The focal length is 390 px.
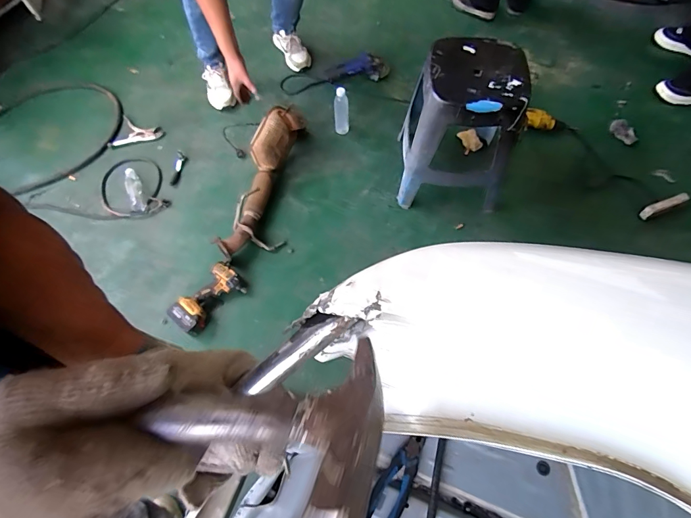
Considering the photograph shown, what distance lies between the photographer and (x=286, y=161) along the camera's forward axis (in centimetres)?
161.5

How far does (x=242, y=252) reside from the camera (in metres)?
1.431

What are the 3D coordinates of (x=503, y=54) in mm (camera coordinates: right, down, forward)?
(477, -618, 1168)

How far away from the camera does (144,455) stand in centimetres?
17.2

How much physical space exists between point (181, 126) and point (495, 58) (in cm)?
131.4

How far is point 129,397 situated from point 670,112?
7.237 ft

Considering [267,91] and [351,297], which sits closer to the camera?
[351,297]

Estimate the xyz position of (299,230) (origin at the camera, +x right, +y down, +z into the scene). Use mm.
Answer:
(-175, -109, 1461)

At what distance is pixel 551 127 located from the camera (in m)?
1.621

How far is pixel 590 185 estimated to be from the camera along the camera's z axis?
5.002 feet

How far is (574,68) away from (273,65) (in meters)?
1.446

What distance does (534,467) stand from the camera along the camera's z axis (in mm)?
665

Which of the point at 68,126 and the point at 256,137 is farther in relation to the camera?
the point at 68,126

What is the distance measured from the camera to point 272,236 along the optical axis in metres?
1.438

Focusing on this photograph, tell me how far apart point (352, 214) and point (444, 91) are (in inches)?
22.01

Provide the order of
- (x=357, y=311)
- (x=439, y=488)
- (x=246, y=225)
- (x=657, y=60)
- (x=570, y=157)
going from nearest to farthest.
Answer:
1. (x=357, y=311)
2. (x=439, y=488)
3. (x=246, y=225)
4. (x=570, y=157)
5. (x=657, y=60)

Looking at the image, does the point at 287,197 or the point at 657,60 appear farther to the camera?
the point at 657,60

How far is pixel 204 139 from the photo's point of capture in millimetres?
1669

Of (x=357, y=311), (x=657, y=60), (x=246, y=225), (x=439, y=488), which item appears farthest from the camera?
(x=657, y=60)

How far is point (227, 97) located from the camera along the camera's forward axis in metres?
1.727

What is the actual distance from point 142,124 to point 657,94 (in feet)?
7.596

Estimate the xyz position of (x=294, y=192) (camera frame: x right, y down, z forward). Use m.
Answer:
(-0.202, -0.267, 1.538)

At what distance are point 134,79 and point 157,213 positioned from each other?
0.875m
